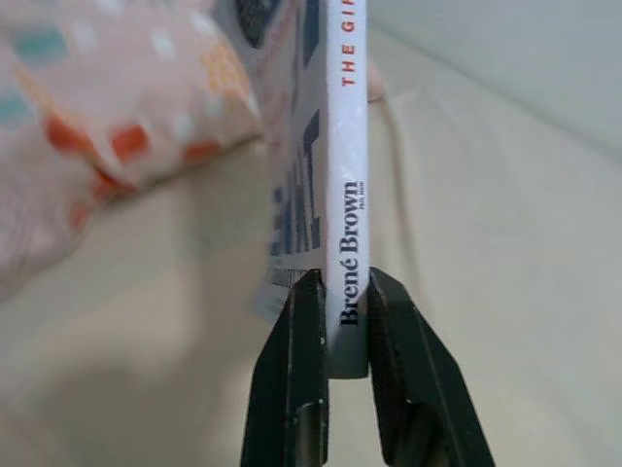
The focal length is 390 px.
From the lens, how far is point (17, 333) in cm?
24.3

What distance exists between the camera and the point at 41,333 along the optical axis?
246mm

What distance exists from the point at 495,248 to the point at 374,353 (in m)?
0.376

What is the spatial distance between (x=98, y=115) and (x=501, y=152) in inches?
21.51

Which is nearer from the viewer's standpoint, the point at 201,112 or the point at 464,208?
the point at 201,112

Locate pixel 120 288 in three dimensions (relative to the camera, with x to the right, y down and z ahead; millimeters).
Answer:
(-136, 42, 279)

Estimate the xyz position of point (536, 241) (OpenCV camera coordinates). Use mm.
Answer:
(255, 14, 445)

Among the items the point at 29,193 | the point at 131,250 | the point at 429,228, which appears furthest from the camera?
the point at 429,228

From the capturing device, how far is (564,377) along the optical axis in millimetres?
316

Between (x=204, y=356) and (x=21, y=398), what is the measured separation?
0.333 feet

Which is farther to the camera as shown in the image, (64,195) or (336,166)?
(64,195)

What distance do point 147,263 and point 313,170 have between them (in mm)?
228

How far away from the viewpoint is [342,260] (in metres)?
0.094

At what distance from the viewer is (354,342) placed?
0.092 m

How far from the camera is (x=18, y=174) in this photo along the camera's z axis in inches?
8.99

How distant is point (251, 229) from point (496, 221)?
0.939ft

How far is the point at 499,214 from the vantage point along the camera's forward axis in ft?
1.531

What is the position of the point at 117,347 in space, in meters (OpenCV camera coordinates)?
(-0.123, 0.075, 0.249)

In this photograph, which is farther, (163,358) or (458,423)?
(163,358)

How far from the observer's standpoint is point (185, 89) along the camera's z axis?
31.1 cm

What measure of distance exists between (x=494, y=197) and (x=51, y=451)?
1.609 feet

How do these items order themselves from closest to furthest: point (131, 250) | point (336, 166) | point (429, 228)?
point (336, 166)
point (131, 250)
point (429, 228)

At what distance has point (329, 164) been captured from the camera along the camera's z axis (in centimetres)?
9.9
